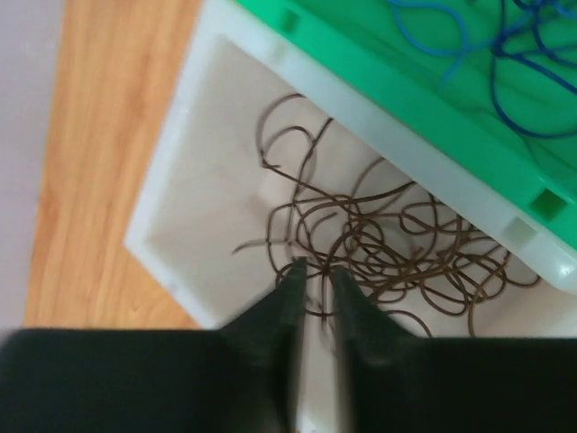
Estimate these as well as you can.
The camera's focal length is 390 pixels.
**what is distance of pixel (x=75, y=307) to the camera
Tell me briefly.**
Looks like 401 mm.

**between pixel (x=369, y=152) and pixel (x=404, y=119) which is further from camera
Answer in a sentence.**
I'd go with pixel (x=369, y=152).

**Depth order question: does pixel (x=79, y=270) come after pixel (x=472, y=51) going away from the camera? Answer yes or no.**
yes

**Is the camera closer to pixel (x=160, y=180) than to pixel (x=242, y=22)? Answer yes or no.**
no

